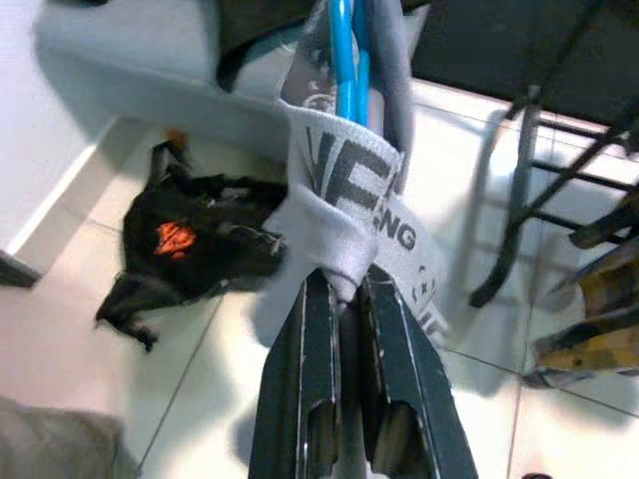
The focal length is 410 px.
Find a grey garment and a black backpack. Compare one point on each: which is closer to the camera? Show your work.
Grey garment: at (45, 443), depth ~ 52.7 cm
Black backpack: at (196, 239), depth ~ 80.6 cm
Comparison: 52.7 < 80.6
Closer to the camera: grey garment
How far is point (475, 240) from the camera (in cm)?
89.5
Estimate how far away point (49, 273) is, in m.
0.873
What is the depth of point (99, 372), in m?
0.785
